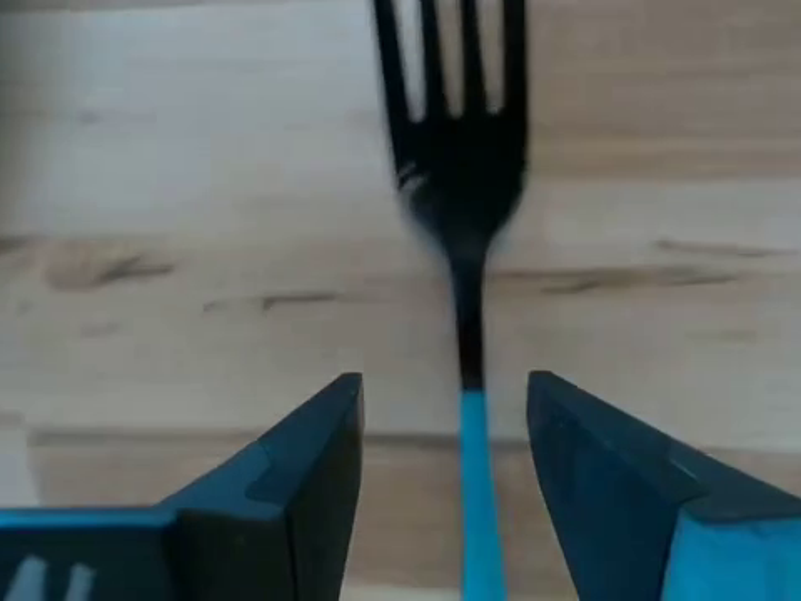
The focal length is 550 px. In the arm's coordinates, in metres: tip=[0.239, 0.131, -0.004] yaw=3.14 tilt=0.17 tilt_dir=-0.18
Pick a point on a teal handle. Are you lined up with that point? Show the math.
Teal handle: at (484, 573)
Going straight down, the gripper lands at: (454, 374)
Gap right in the image ≈ 0.009 m
Gap up in the image ≈ -0.051 m
Image right, in the arm's axes = (cos(yaw), sin(yaw)) = (cos(3.14), sin(3.14)) = (-1.000, 0.002)
Image up, in the arm's axes = (-sin(yaw), cos(yaw)) = (-0.002, -1.000)
Move = gap right × image right + gap up × image up = 0.009 × (-1.000, 0.002) + (-0.051) × (-0.002, -1.000) = (-0.009, 0.051) m
Goal = tip + move = (0.239, 0.131) + (-0.009, 0.051) = (0.230, 0.182) m
Distance to move = √((-0.009)² + 0.051²) = 0.052 m
Lined up (within 0.02 m)? 0.052 ≥ 0.02, so no
